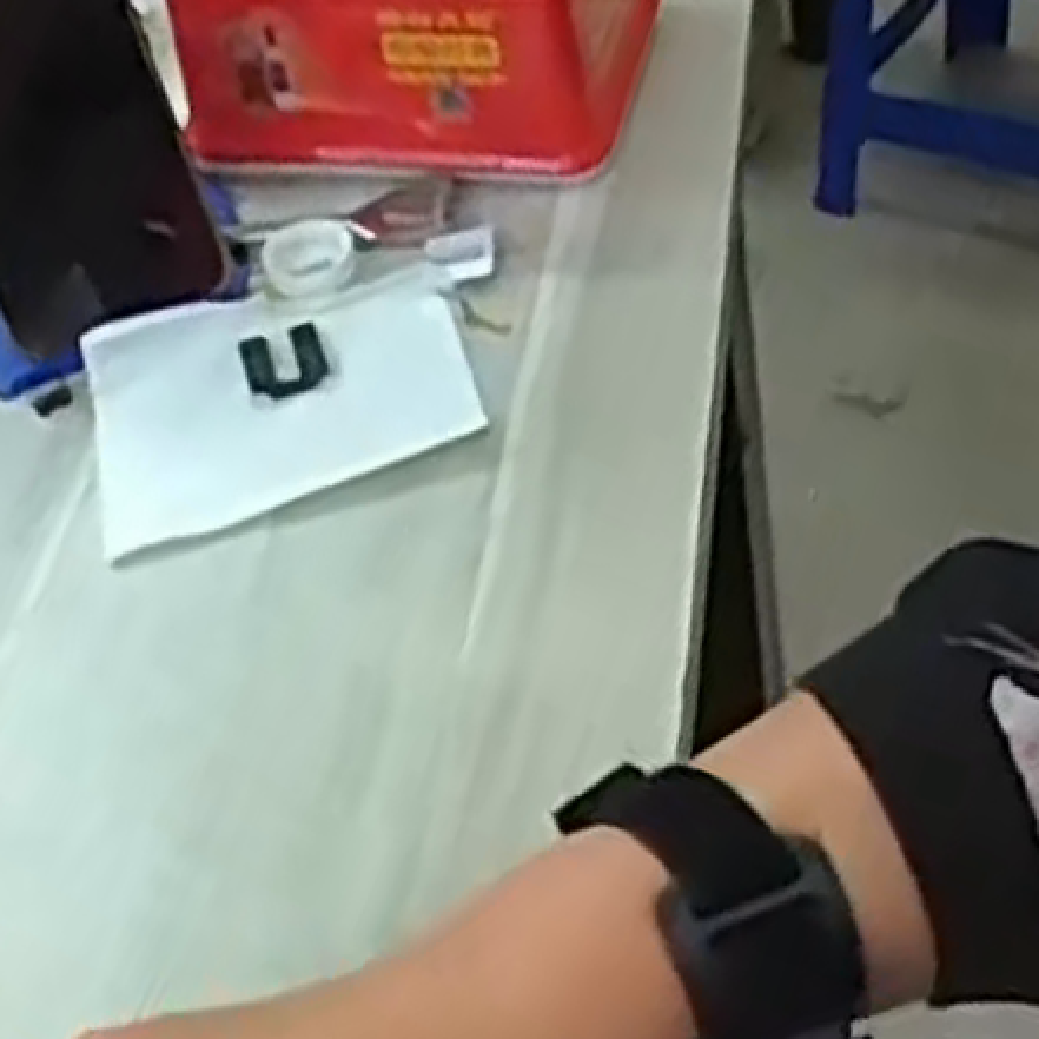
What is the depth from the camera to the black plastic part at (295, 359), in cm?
56.3
